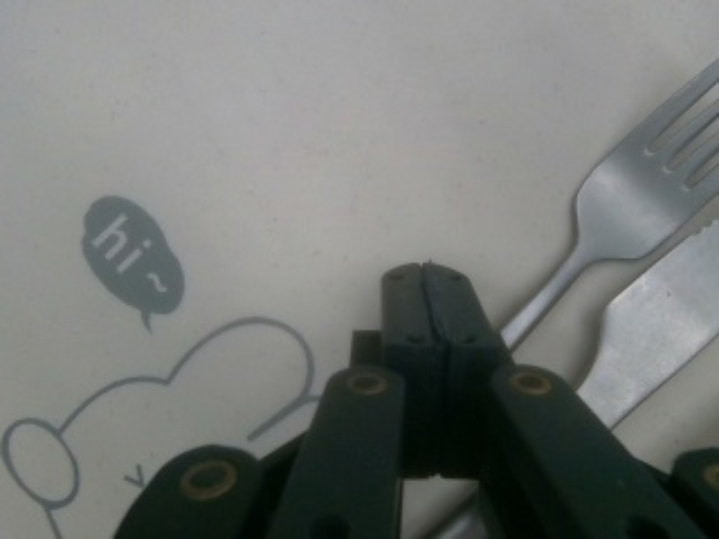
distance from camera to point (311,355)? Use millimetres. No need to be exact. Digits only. 115
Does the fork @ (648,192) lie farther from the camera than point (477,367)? yes
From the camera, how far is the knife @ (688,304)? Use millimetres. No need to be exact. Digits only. 111
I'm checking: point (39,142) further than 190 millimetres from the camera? no
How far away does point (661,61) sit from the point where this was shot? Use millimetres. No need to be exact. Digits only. 117
